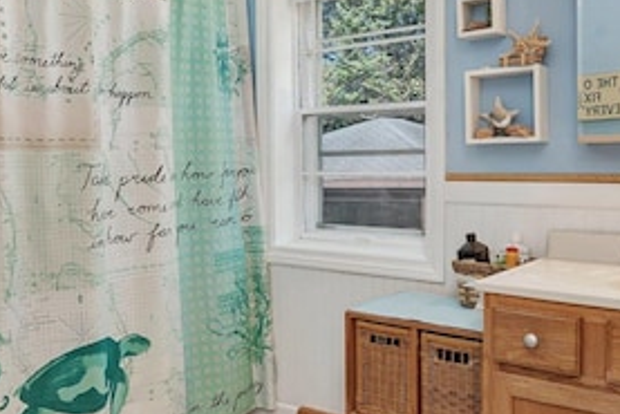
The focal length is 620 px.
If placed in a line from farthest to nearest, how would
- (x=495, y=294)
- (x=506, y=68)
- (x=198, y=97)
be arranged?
(x=198, y=97) → (x=506, y=68) → (x=495, y=294)

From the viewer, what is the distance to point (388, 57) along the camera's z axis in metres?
2.69

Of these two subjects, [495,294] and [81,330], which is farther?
[81,330]

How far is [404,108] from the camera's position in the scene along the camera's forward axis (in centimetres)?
261

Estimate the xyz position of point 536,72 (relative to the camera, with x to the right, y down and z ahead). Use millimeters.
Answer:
(748, -453, 2073)

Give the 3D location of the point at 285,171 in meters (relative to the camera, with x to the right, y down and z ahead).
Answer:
(-0.12, -0.18, 2.93)

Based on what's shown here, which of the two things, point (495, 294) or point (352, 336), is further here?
point (352, 336)

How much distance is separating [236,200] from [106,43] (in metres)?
0.89

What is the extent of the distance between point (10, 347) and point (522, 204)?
176cm

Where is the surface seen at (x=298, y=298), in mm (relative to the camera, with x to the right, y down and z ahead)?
(-56, 401, 2836)

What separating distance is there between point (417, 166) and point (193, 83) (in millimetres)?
1004

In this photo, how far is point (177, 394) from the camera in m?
2.53

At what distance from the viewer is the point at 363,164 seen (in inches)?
111

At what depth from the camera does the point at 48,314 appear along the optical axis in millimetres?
2093

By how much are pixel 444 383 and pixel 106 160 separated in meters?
1.37

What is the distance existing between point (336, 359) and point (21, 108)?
160cm

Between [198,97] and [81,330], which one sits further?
[198,97]

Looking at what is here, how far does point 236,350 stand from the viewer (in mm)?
2775

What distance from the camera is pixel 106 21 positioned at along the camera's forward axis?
2.21 m

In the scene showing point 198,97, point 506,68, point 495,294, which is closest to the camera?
point 495,294

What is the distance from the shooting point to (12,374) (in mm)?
2004

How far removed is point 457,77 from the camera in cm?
231

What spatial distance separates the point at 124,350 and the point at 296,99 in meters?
1.37
